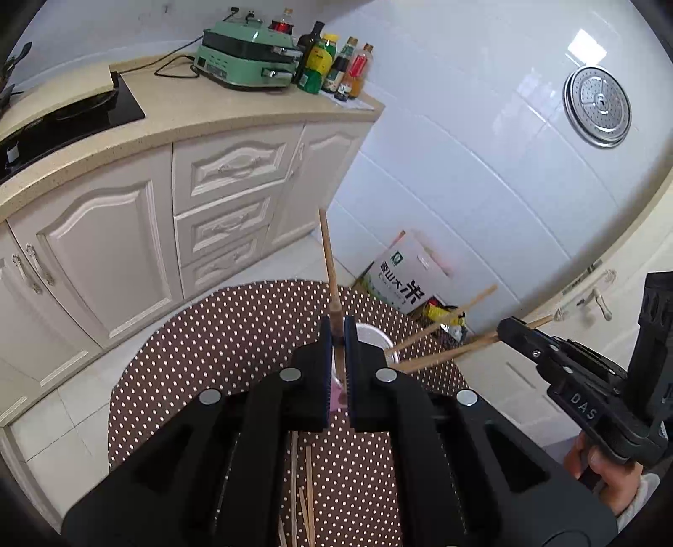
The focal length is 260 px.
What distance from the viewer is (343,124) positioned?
0.837m

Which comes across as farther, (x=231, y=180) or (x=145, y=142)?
(x=231, y=180)

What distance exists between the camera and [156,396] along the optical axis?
0.705 feet

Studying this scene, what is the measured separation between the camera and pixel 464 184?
34.41 inches

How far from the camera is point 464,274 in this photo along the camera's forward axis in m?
1.028

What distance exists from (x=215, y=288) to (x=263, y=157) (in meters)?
0.628

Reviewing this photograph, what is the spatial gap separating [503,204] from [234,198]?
3.045 feet

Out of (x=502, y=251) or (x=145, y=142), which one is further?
(x=502, y=251)

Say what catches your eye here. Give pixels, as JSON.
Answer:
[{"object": "wooden chopstick", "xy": [328, 261]}]

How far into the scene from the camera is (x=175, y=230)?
1.976 feet

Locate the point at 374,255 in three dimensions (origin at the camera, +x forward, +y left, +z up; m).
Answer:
(1.283, -0.182, 0.030)

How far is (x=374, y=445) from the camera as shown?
0.283 m

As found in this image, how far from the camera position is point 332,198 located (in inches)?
51.05

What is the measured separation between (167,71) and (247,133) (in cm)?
44.4

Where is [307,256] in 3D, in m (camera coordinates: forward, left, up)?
(1.400, 0.166, 0.026)

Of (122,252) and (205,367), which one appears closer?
(205,367)

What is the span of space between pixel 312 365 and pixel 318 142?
0.857m

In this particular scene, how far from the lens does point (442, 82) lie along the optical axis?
2.407 ft
